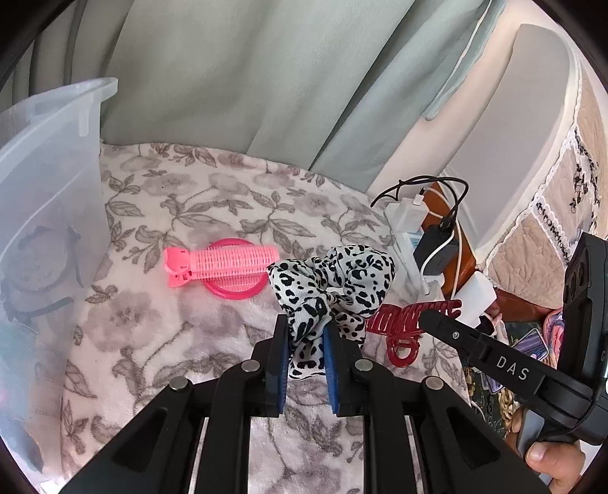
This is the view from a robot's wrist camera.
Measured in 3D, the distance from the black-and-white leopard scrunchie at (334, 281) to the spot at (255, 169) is twenty-eight centimetres.
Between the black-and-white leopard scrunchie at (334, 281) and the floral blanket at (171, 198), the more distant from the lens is the floral blanket.
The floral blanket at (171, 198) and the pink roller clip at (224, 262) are fourteen centimetres apart.
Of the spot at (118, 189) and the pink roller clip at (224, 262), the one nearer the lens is the pink roller clip at (224, 262).
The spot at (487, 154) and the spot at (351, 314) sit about thirty-five centimetres from each other.
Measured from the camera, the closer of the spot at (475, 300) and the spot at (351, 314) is the spot at (351, 314).
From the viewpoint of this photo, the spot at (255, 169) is thirty-five centimetres away.
